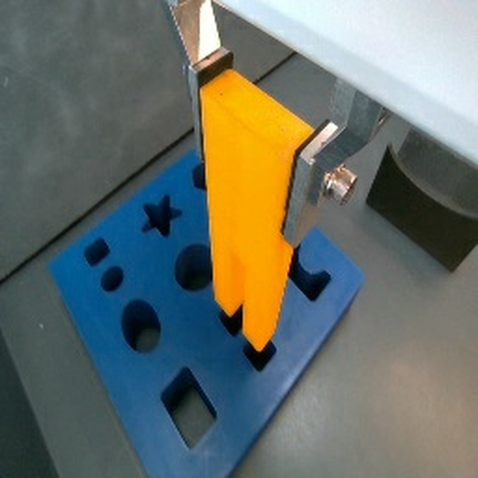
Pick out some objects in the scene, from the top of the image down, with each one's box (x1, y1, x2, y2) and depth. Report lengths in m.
- black curved block: [366, 148, 478, 271], 0.328 m
- blue board with holes: [50, 153, 362, 476], 0.283 m

